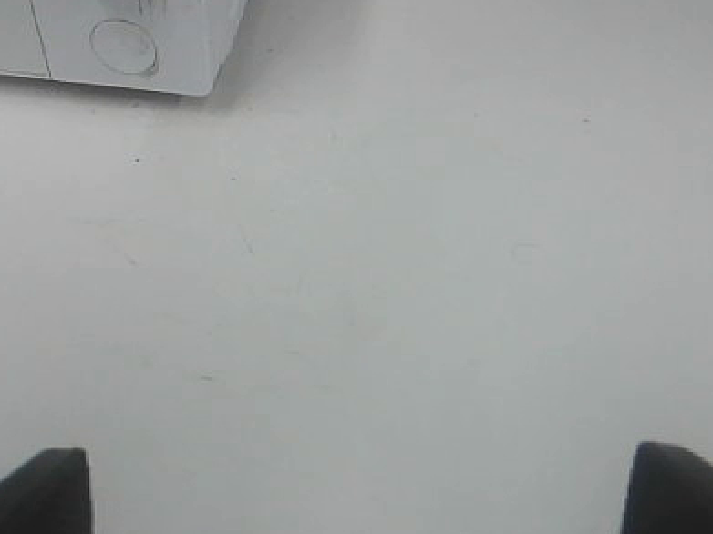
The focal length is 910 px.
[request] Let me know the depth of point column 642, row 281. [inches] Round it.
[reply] I'd say 19 inches.
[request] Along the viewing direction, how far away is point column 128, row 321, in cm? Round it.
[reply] Roughly 44 centimetres from the viewpoint.
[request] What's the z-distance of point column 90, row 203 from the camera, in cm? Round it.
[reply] The depth is 49 centimetres.
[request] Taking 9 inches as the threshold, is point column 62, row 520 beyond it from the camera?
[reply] no
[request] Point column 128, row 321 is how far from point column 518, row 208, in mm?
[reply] About 217 millimetres.
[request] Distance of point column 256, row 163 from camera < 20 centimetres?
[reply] no
